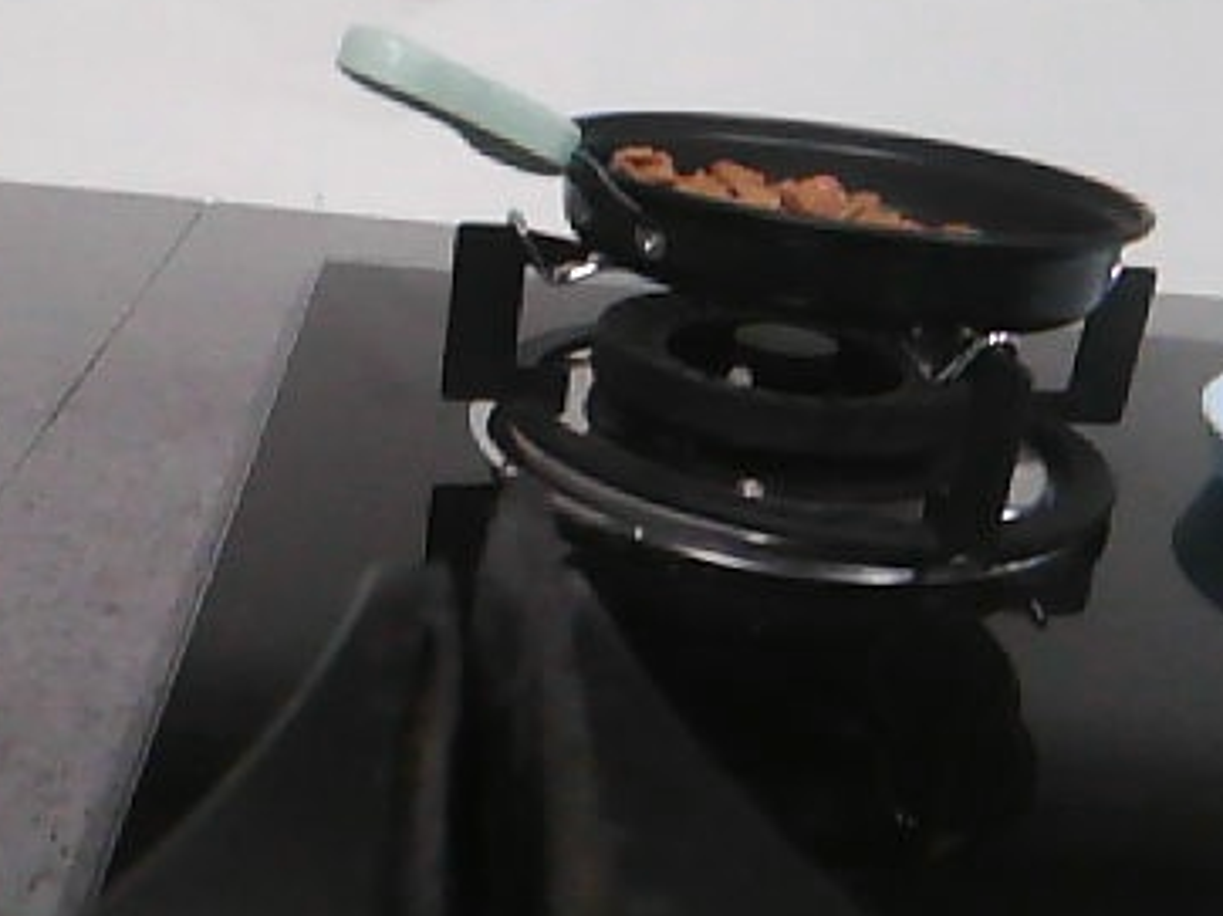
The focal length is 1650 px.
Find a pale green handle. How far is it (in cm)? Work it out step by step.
Pixel: (508, 126)
Edges: (342, 42), (572, 157)
Span in the image = sqrt((572 - 342)^2 + (157 - 42)^2) = 257 px
Real span: about 6.2 cm
Distance from the camera = focal length * real span / span in the image = 1650 * 6.2 / 257 = 39.8 cm
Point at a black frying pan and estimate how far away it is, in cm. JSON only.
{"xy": [1035, 261], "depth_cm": 39.0}
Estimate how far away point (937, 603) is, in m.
0.398
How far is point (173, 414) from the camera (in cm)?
48.8
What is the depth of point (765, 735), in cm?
33.4
